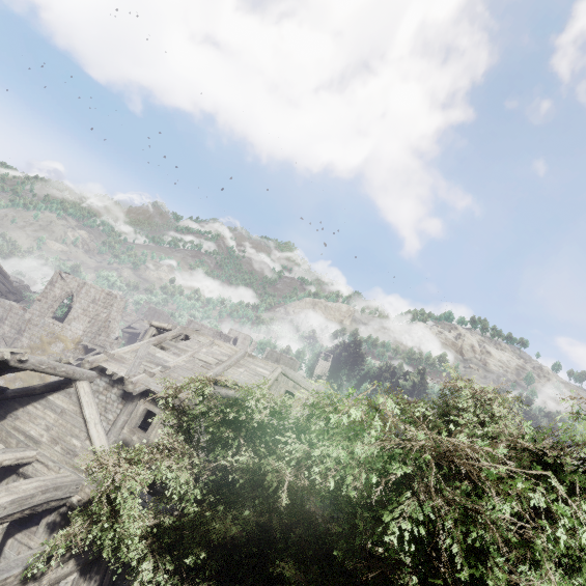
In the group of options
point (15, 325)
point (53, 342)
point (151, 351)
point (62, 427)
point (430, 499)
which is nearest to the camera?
point (430, 499)

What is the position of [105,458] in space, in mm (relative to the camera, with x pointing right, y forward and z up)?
(-3656, 6722, -3232)

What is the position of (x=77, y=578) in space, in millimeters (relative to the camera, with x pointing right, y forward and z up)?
(-5404, 8756, -7152)

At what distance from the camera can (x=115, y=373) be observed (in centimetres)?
1610

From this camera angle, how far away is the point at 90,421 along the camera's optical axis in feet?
38.7

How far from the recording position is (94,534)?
6.52 m

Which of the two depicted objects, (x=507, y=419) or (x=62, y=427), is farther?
(x=62, y=427)

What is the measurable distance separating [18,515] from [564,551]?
1247 centimetres

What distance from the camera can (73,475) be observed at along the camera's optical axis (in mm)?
11206

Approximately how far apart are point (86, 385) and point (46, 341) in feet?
75.1

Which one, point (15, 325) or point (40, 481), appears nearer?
point (40, 481)

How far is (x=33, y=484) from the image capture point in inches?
388

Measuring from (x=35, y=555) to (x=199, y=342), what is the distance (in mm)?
14146

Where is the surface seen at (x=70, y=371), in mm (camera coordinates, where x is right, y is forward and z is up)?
(-7774, 11991, -2739)

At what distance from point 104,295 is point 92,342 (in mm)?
4750

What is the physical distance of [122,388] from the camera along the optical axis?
15.8m

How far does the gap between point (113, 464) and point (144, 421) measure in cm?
1593

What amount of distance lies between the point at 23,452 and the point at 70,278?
2496 centimetres

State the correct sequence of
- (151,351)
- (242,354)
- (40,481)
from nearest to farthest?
1. (40,481)
2. (151,351)
3. (242,354)

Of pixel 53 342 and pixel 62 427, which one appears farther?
pixel 53 342

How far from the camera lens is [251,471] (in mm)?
7002

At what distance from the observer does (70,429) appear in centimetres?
1200

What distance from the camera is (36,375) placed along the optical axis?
97.1 ft
